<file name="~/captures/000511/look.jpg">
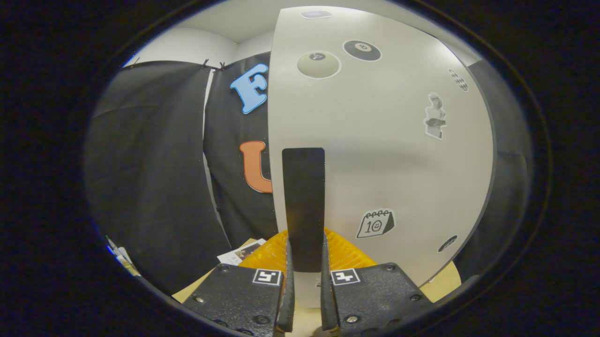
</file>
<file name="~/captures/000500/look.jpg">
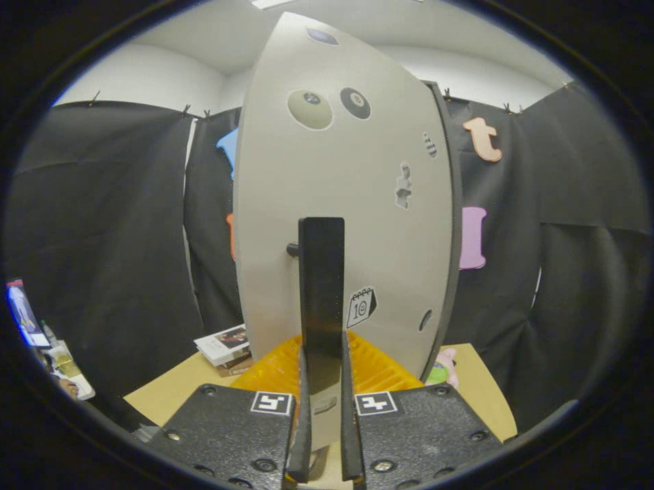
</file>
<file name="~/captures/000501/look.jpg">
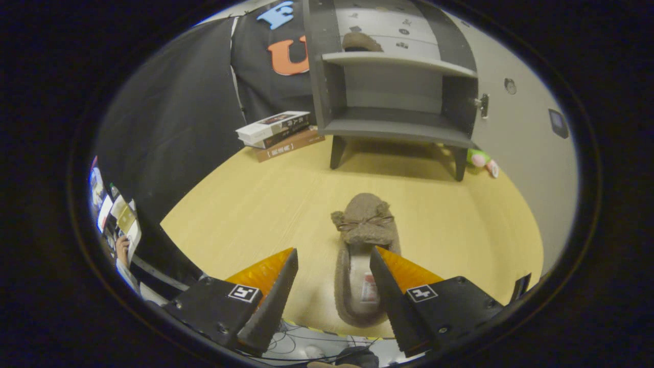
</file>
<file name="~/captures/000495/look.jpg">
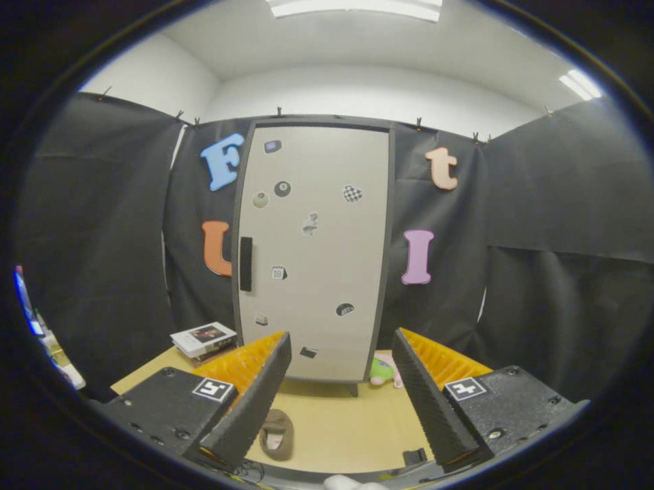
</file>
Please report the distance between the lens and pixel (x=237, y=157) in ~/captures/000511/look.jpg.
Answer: 78.3 centimetres
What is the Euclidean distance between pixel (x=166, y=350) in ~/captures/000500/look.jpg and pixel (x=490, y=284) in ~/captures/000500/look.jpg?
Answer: 151.3 centimetres
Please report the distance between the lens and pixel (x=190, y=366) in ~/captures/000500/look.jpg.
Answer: 57.0 centimetres
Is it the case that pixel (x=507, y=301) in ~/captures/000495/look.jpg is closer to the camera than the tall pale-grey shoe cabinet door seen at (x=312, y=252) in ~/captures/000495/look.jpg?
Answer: no
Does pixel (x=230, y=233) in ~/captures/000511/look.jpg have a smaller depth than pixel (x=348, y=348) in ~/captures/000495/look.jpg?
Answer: no
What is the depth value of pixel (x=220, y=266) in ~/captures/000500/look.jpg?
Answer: 92.7 centimetres
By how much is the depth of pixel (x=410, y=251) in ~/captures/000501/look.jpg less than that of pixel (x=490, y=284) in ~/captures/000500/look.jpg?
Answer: 49.2 centimetres
